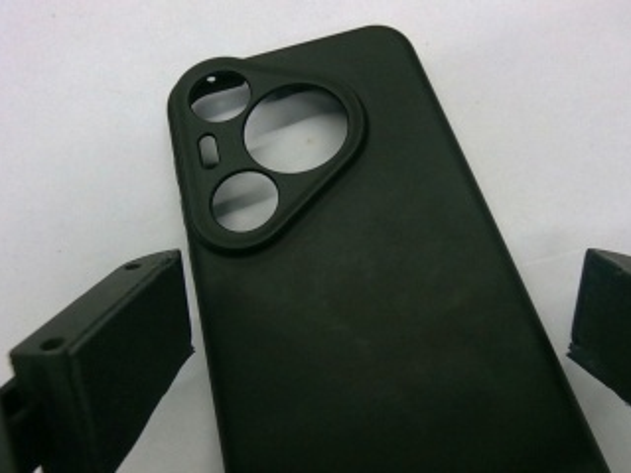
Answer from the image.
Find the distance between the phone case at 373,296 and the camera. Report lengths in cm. 10.8 centimeters
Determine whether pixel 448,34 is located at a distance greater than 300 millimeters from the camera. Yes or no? no
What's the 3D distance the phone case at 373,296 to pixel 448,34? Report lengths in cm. 9.9 centimeters
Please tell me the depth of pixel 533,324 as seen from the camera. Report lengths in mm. 97 millimeters
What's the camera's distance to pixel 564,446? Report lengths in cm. 7.9 centimeters
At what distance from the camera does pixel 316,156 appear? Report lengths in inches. 5.2 inches
